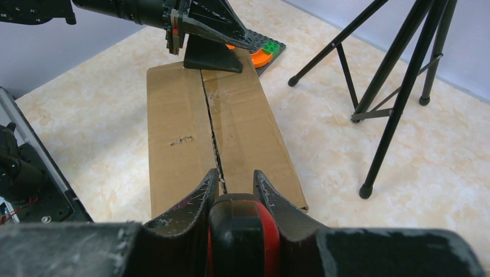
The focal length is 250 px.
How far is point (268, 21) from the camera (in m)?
0.68
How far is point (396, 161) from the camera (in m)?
0.46
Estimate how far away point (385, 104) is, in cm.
52.1
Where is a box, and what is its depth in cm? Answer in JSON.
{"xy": [231, 142], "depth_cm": 27.7}
